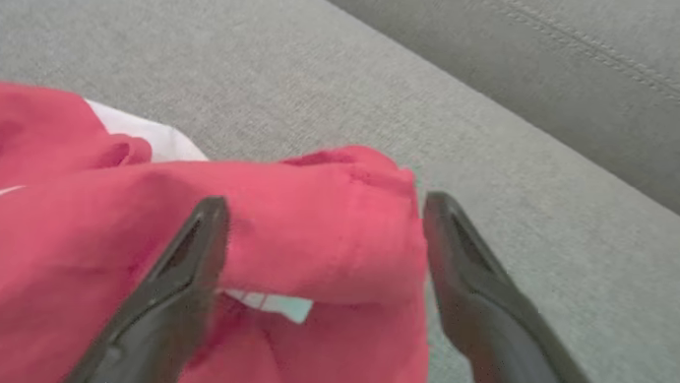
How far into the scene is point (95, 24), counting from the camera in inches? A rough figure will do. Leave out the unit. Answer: 9
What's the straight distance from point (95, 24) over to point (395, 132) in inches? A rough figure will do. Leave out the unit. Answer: 6
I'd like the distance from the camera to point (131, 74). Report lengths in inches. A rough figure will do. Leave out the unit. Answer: 8
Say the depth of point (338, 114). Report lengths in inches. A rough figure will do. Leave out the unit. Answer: 9
